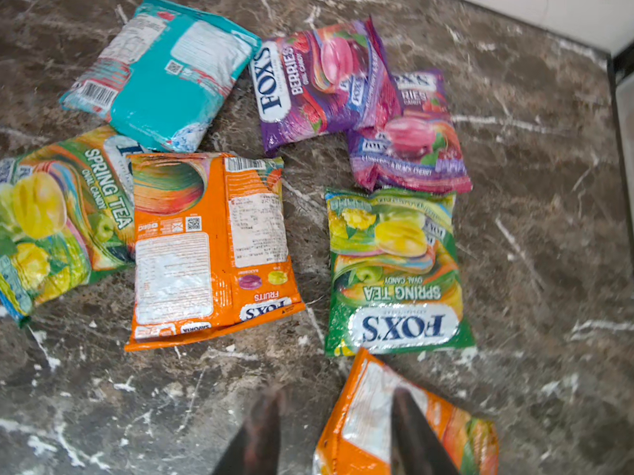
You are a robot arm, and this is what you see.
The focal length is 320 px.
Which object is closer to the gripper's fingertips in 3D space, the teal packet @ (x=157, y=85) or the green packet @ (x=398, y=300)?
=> the green packet
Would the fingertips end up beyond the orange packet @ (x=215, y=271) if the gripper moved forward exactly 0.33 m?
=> yes
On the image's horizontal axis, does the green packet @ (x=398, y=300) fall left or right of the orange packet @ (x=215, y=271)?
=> right
